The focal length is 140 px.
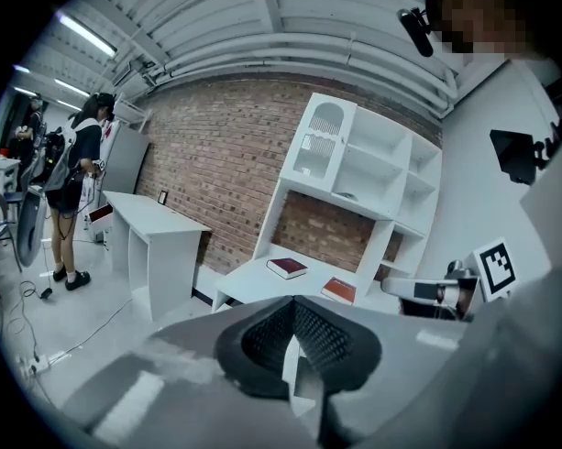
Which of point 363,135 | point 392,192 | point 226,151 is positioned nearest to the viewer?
point 392,192

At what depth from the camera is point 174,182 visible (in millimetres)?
1249

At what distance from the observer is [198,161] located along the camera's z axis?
118.3cm

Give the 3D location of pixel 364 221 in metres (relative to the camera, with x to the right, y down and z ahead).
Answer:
(0.623, -0.024, 0.934)

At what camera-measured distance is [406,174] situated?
1.978 ft

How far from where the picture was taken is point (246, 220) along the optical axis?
1106 mm

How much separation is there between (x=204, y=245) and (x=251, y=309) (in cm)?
128.9

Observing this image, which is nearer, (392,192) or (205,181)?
(392,192)

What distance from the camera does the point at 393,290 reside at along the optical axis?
0.493 feet

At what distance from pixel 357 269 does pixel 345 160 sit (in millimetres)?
815

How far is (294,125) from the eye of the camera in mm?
1003

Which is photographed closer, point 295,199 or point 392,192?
point 392,192

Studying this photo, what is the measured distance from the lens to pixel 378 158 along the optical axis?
2.101 feet

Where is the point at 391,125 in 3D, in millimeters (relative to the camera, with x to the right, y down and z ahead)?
(702, -645, 627)

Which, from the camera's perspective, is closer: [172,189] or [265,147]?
[265,147]

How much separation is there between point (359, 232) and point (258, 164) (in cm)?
96.1

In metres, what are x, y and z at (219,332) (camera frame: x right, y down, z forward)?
(-0.033, 0.056, 0.059)

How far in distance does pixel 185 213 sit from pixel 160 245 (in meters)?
0.601

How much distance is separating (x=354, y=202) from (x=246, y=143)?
3.271 ft

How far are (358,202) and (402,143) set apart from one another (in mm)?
579

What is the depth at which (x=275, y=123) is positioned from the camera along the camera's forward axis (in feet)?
3.384

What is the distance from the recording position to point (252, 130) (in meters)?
1.071

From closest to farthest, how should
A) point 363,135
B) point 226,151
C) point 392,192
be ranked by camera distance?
point 392,192
point 363,135
point 226,151
